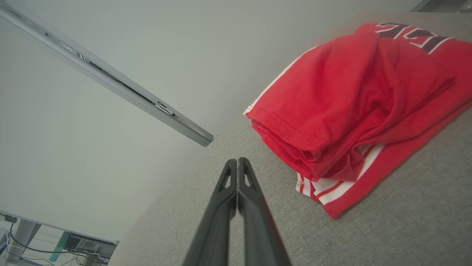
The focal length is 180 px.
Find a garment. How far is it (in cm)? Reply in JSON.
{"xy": [354, 96], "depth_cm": 14.8}
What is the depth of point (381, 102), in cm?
15.1
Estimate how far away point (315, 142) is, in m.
0.147
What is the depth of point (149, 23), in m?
0.536
